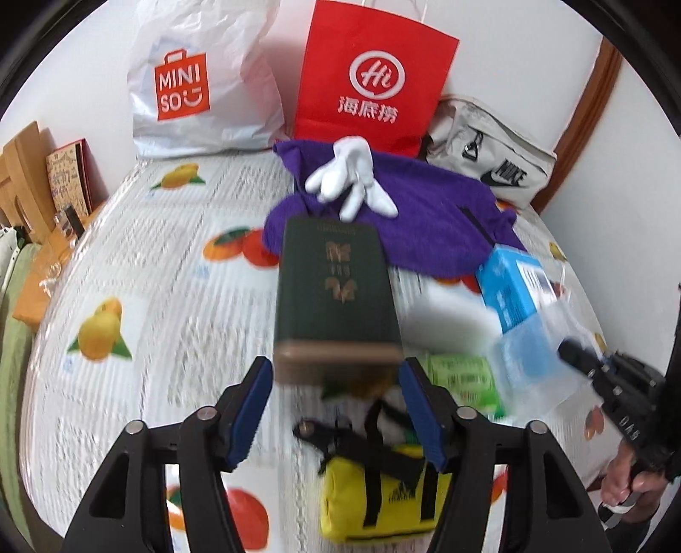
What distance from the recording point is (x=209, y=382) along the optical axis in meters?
0.17

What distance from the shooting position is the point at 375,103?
13.14 inches

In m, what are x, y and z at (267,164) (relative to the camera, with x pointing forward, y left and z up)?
(0.343, 0.102, 0.194)

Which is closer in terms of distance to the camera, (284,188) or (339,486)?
(339,486)

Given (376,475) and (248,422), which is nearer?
(248,422)

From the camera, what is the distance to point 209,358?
18.2 cm

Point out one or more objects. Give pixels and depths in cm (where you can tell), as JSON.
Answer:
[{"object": "grey Nike pouch", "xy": [489, 157], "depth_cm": 39.1}, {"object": "dark green book", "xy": [336, 293], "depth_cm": 16.5}, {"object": "red paper bag", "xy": [375, 81], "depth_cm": 30.0}, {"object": "white glove", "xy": [349, 179], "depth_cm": 27.5}, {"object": "purple towel", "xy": [425, 221], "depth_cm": 33.1}, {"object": "small book", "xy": [68, 179]}]

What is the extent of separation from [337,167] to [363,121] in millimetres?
185

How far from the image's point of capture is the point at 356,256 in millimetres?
187

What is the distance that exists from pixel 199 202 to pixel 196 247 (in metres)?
0.08

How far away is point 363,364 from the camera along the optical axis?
0.15 m

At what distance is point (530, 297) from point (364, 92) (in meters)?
0.37

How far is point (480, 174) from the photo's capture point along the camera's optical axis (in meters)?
0.42

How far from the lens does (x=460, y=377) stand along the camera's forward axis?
18.2cm

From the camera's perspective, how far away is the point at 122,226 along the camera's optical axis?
0.756 feet

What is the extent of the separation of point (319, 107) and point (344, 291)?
13.77 inches

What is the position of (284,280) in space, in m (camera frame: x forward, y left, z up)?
(0.166, 0.033, 0.009)

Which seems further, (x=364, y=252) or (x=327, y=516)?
(x=364, y=252)
